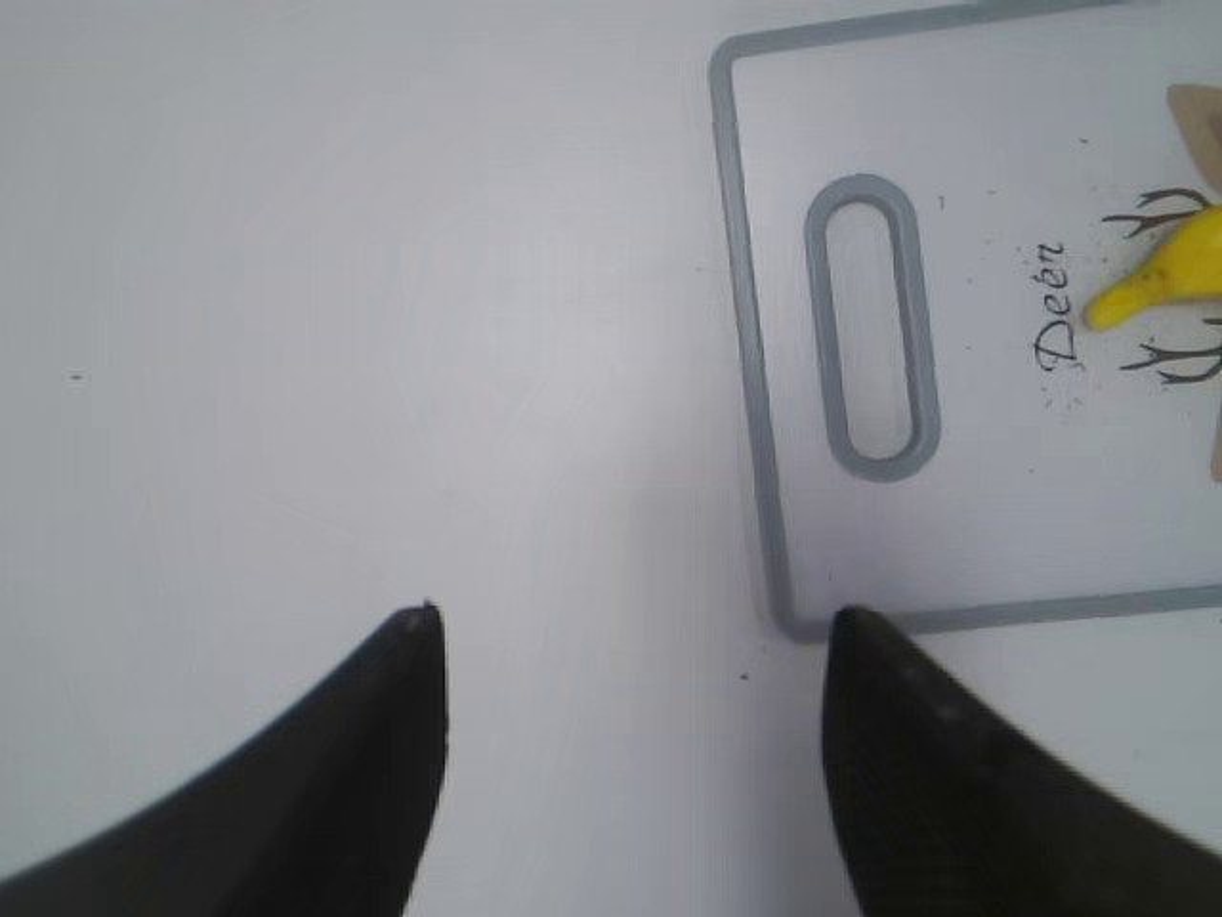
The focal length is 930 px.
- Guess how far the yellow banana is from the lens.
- 314mm
